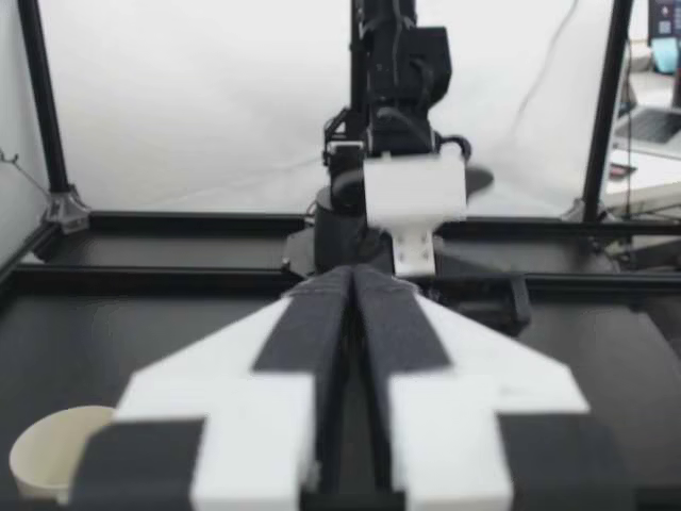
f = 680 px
- more distant: the cup at (53, 452) or pixel (229, 66): pixel (229, 66)
- farther item, pixel (93, 110) vs pixel (185, 412): pixel (93, 110)
- pixel (242, 71) depth estimate (cm): 81
- nearer the camera, pixel (459, 238) or pixel (294, 273): pixel (294, 273)
- viewer distance to pixel (259, 253) (cm): 72
- the cup at (53, 452) / pixel (259, 253) distance (cm): 33
- pixel (93, 110) distance from pixel (229, 66) (cm): 17
